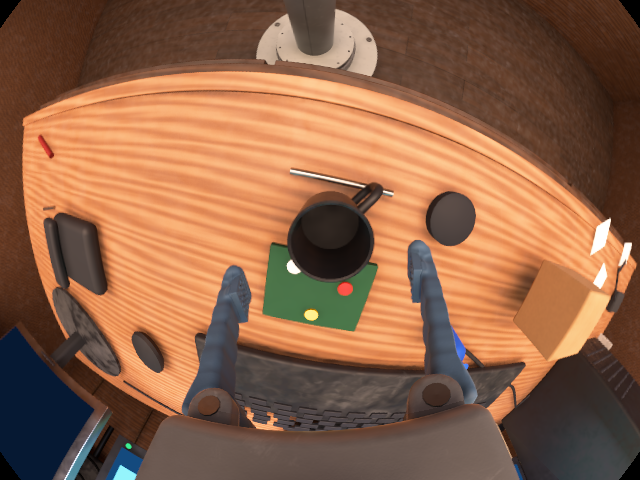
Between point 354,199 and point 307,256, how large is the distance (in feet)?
0.301

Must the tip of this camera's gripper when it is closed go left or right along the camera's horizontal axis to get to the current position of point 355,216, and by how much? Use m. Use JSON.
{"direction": "right", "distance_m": 0.044}

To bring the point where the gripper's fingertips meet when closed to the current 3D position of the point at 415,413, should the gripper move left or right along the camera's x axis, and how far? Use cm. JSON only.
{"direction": "right", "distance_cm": 2.3}

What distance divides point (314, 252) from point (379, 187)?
12.2cm

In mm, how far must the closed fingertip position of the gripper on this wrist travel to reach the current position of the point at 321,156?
177

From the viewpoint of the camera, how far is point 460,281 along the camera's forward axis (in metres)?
0.347

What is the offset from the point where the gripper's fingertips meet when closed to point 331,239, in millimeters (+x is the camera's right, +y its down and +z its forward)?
(12, -25, 147)

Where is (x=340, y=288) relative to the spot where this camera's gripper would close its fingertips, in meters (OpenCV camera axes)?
(0.026, 0.048, 0.162)

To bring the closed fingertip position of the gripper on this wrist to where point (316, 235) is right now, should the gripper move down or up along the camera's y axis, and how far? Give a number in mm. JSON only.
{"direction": "up", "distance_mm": 30}

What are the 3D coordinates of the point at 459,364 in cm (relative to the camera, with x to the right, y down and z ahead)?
(5.0, 4.5, 6.4)

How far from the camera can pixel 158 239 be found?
33.9 cm

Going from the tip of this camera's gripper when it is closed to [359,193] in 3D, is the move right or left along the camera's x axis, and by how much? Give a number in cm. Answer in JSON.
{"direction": "right", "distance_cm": 4.5}

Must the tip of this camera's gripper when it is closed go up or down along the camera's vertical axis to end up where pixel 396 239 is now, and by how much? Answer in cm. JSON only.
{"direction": "up", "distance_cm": 2.5}

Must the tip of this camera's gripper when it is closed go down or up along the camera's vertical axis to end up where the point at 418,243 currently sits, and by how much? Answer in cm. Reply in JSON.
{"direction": "up", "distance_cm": 2.2}

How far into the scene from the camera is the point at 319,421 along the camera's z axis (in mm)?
451

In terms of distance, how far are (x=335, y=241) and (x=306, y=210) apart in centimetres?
11.1

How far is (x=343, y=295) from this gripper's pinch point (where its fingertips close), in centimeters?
18.4

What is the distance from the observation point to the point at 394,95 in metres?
0.306

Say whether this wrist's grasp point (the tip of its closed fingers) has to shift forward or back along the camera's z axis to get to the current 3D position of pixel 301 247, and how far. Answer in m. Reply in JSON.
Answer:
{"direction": "forward", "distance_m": 0.105}

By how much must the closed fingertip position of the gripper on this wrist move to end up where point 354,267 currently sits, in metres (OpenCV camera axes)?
(0.034, 0.006, 0.078)
